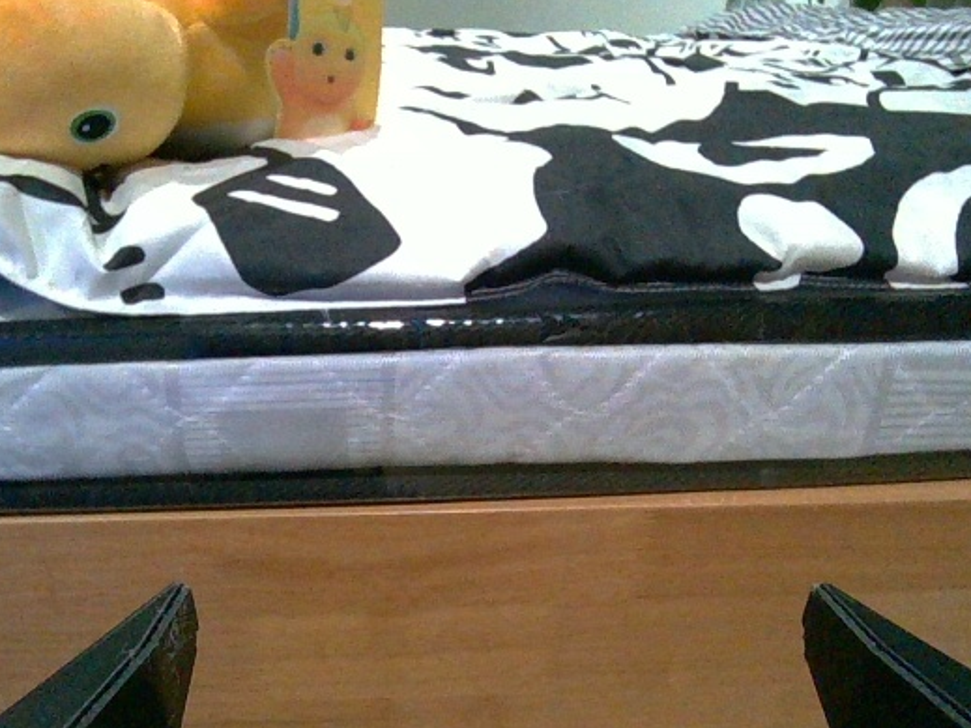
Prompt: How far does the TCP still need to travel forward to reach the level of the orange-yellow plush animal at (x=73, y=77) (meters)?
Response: It's 0.235 m.

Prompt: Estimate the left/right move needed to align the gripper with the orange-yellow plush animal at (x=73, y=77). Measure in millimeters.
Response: Approximately 145 mm to the left.

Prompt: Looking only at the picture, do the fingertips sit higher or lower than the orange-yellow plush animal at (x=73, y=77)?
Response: The fingertips are lower in the picture.

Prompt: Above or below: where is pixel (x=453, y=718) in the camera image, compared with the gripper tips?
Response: Pixel (x=453, y=718) appears below the gripper tips in the camera image.

